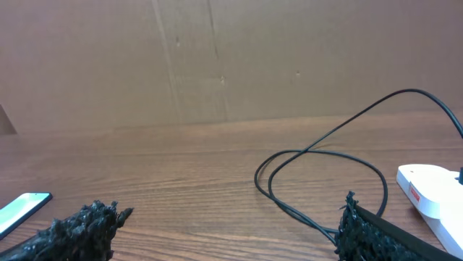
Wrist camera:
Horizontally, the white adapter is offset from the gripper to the right.
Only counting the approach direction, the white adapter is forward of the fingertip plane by 14.9 cm.
